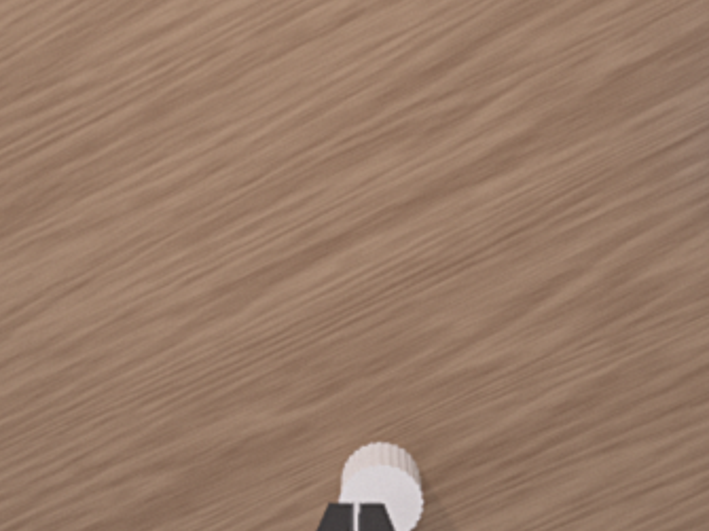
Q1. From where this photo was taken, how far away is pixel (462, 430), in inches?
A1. 9.9

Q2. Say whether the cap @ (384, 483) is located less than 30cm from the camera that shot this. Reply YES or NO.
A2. YES

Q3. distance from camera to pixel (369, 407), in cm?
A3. 25.0

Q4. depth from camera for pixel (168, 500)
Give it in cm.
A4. 25.8

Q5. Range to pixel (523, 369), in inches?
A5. 9.7

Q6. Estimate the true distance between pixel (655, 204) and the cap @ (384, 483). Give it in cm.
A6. 12.6

